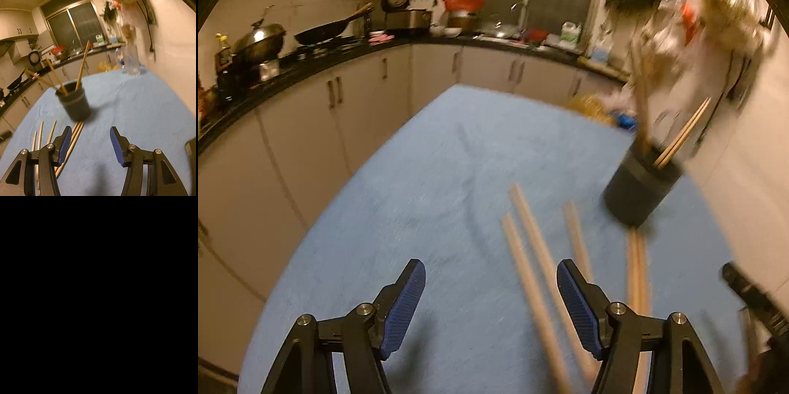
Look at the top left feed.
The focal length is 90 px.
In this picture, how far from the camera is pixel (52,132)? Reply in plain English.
25.7 centimeters.
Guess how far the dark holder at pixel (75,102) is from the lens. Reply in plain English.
Around 23.3 centimeters.
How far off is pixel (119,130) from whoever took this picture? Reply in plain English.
21.2 centimeters, roughly.
